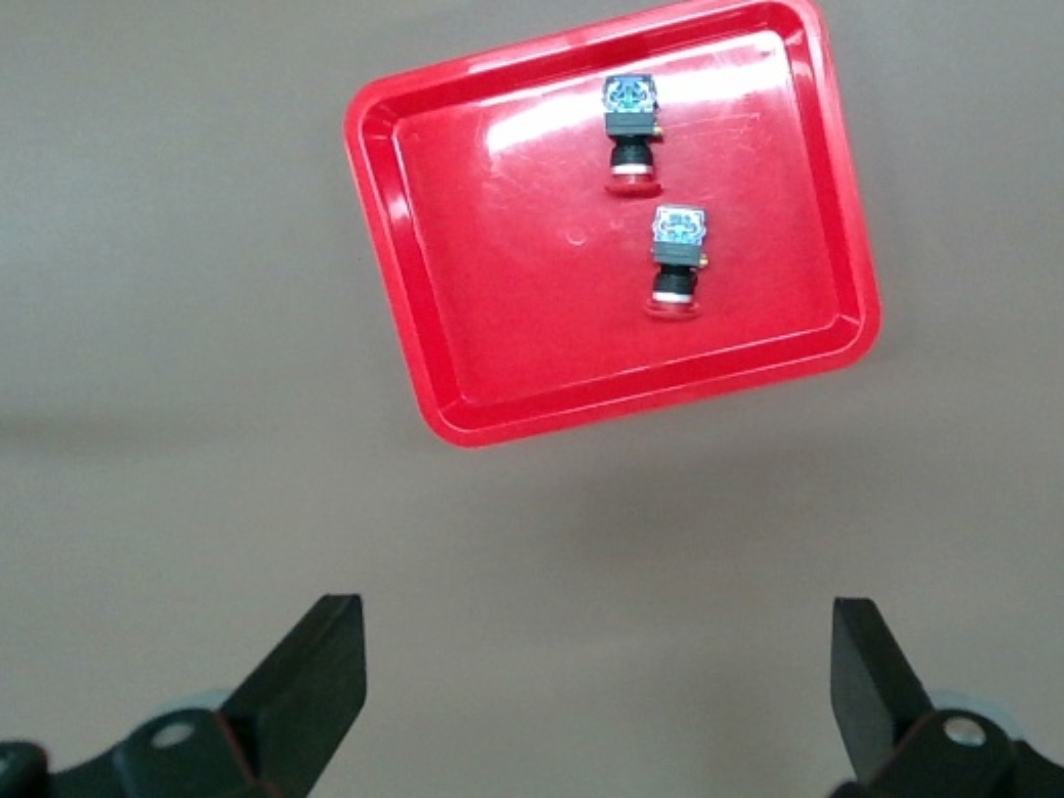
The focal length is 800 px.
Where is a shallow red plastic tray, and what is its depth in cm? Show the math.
Position in the image: (518, 271)
Edges: (383, 272), (849, 163)
Size in the image = √((849 - 383)² + (272 - 163)²) = 479 px
True size ≈ 32.9 cm
Distance from the camera = focal length × true size / size in the image = 800 × 32.9 / 479 = 54.9 cm
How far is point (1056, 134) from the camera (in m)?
0.55
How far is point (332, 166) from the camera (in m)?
0.57
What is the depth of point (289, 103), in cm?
56.5
